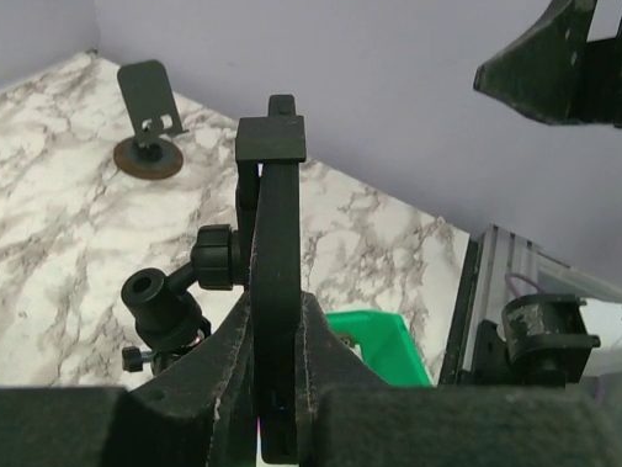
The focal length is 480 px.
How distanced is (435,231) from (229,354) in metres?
0.688

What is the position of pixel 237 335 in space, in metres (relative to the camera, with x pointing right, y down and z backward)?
(-0.016, 0.022, -0.105)

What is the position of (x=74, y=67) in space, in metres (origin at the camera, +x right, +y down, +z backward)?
(-0.386, -0.271, -0.781)

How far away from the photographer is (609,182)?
2.237 ft

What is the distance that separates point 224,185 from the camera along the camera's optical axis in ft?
2.242

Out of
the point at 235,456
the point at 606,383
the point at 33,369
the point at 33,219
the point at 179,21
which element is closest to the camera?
the point at 235,456

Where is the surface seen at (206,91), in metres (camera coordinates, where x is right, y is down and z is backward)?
(-0.181, -0.244, -0.833)

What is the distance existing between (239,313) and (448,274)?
1.996 feet

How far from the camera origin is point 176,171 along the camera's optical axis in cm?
67.2

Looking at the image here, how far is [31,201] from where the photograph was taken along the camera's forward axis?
1.857ft

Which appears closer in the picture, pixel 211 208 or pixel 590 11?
pixel 590 11

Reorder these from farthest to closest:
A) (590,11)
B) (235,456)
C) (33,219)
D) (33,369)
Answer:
(33,219), (33,369), (590,11), (235,456)

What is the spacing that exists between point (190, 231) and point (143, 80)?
0.643 ft

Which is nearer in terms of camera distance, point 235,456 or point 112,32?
point 235,456

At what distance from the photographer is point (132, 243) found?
1.856 ft

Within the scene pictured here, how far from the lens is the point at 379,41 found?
679mm

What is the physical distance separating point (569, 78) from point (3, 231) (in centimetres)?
55.8

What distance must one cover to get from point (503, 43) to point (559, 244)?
0.333 meters

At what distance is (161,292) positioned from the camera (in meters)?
0.186

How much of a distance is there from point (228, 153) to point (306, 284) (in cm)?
25.9

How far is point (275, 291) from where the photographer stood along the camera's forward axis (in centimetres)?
11.3

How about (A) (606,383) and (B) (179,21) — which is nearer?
(A) (606,383)

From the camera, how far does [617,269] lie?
756 mm
